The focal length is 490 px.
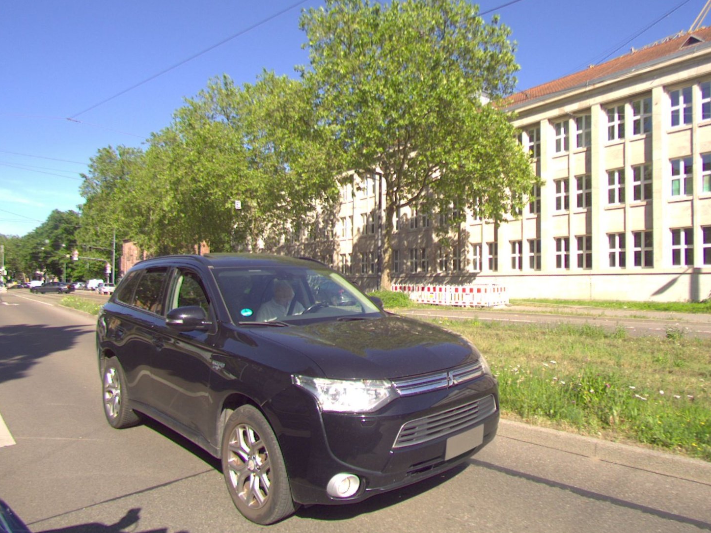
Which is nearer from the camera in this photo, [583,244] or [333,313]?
[333,313]

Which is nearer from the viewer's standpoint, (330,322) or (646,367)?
(330,322)

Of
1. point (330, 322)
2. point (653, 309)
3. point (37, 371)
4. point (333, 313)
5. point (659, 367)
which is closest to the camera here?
point (330, 322)

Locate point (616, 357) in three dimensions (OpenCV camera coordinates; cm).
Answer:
(436, 147, 794)

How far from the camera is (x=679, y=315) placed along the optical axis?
1915 cm

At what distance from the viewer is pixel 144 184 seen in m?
52.4

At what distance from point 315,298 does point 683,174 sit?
1027 inches

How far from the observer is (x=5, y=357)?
418 inches

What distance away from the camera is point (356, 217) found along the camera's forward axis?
45.6 m

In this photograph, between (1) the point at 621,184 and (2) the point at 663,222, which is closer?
(2) the point at 663,222

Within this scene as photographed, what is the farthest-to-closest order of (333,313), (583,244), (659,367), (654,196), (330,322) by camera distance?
(654,196)
(583,244)
(659,367)
(333,313)
(330,322)

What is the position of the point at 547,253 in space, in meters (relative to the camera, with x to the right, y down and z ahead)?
(11.81, -0.77, 29.47)

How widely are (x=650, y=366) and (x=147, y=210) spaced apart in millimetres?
50739

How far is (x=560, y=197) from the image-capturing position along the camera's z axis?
29243 mm

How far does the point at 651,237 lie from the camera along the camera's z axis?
1085 inches

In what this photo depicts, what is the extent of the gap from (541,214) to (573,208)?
22.0 feet

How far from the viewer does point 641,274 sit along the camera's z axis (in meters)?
25.4

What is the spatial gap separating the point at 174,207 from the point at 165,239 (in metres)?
22.4

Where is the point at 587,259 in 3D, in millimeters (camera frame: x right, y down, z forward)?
(13542, -399, 27836)

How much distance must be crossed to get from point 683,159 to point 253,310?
26.1 meters

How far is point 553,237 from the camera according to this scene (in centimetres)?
2947

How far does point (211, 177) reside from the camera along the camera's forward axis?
1332 inches

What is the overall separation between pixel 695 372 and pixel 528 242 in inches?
992
